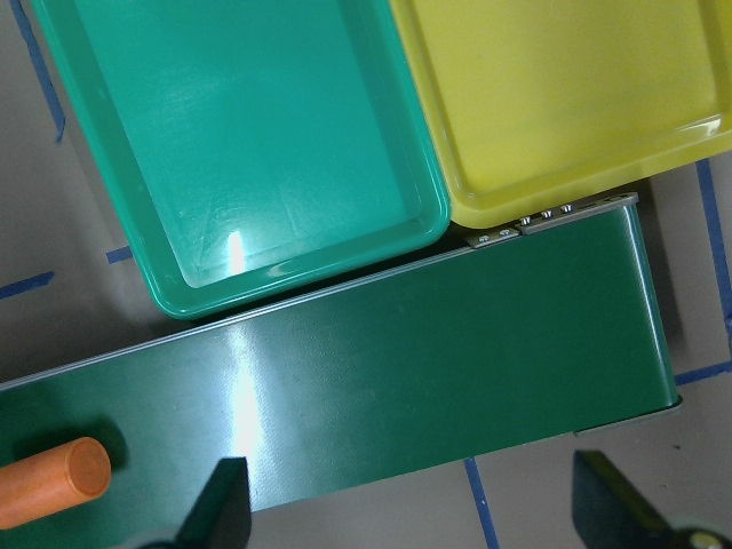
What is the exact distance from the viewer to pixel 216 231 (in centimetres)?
44.0

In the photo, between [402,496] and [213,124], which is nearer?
[213,124]

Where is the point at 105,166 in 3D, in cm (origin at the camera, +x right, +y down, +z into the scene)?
(-21.0, -8.2, 41.6)

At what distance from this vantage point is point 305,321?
385 mm

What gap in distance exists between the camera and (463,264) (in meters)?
0.371

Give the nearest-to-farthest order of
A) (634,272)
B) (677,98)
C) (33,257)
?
(634,272) < (677,98) < (33,257)

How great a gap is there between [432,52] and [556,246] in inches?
6.92

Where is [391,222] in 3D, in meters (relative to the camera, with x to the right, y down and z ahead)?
(0.015, -0.039, 0.427)

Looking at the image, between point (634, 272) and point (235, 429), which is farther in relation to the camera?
point (235, 429)

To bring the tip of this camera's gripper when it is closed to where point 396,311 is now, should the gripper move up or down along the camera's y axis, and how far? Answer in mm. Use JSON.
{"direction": "up", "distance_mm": 31}

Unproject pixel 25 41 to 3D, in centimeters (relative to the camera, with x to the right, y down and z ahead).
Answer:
(-27.8, -18.4, 42.0)

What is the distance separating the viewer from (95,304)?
0.463 meters

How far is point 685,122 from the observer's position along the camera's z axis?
404mm

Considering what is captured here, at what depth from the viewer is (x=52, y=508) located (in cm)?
39.0

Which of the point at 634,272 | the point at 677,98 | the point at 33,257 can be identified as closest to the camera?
the point at 634,272

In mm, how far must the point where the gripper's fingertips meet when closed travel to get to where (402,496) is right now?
355

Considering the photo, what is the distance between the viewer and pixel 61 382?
15.89 inches

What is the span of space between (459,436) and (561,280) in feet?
0.447

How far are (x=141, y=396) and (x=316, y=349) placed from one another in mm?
141

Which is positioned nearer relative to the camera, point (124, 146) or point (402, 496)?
point (124, 146)

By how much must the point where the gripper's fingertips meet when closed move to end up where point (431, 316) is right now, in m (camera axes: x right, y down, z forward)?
(0.032, -0.028, 0.219)

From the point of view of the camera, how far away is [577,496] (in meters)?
0.143

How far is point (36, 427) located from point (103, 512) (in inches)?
3.42

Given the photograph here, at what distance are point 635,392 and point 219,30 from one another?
414 mm

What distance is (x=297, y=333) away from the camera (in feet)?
1.270

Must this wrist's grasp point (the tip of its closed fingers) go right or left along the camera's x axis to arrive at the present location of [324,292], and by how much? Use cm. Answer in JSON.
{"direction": "left", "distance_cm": 4.6}

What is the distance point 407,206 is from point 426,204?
18mm
